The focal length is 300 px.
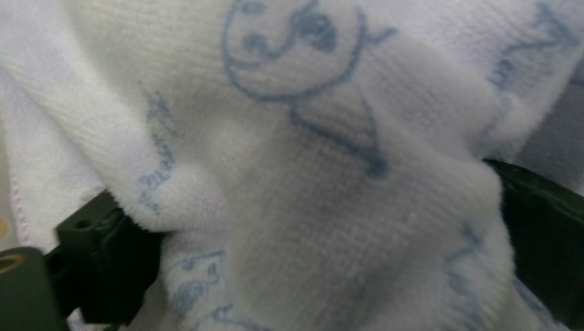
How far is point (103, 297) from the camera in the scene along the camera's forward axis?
62mm

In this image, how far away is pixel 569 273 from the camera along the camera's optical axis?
63mm

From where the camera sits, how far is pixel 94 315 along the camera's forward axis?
0.063 meters

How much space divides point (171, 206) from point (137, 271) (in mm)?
20

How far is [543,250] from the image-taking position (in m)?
0.068

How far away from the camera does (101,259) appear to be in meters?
0.061

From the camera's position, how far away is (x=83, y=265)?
6.0 cm

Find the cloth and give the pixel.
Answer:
[310, 181]

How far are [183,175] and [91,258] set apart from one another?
0.024 m

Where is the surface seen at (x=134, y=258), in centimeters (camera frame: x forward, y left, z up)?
(6.9, 3.6, -2.1)

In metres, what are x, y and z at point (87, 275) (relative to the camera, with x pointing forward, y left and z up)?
(0.061, 0.042, -0.022)

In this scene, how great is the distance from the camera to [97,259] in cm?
6.0

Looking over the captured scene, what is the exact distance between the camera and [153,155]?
6.6 centimetres
